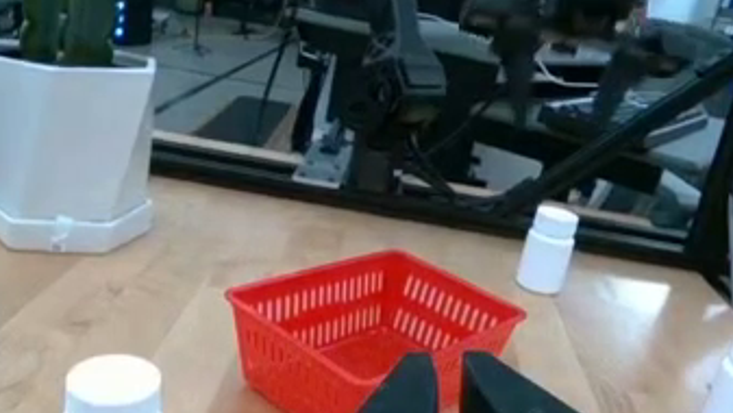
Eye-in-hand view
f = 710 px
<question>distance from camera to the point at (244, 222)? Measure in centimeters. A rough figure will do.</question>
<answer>Its depth is about 66 cm.</answer>
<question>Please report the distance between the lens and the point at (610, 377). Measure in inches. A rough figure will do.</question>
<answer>Depth: 19 in.</answer>
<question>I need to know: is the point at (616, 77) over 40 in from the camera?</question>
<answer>no</answer>
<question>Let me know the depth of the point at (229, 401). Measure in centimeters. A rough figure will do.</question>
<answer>The depth is 39 cm.</answer>
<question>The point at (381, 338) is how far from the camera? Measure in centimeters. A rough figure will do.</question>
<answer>Estimated at 49 cm.</answer>
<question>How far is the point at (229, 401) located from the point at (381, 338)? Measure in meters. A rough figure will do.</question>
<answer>Around 0.13 m.</answer>
